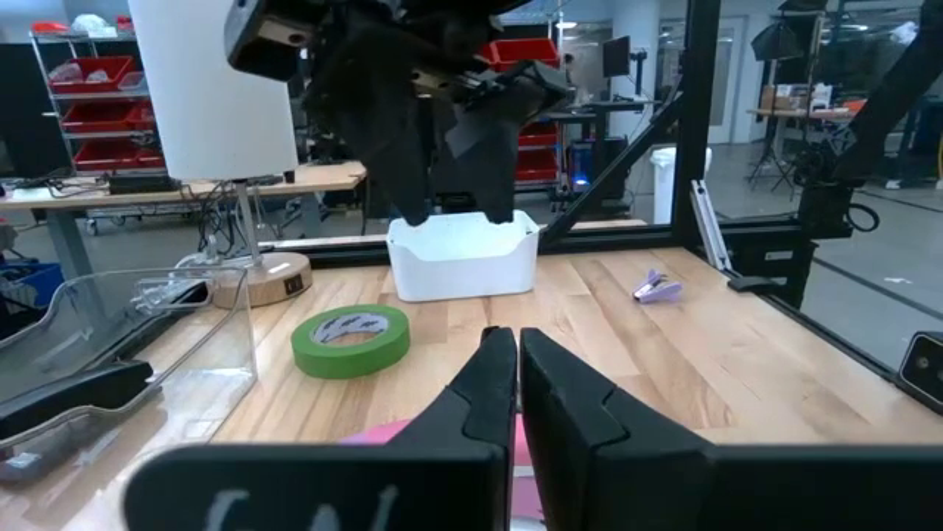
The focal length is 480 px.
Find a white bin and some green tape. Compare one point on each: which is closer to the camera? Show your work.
White bin: pixel (476, 264), depth ≈ 60.1 cm
Green tape: pixel (335, 362), depth ≈ 45.0 cm
Depths: 45.0 < 60.1
Closer: green tape
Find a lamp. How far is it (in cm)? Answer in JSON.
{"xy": [221, 108], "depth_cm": 54.7}
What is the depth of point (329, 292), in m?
0.660
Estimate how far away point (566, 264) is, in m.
0.723
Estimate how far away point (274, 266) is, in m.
0.681
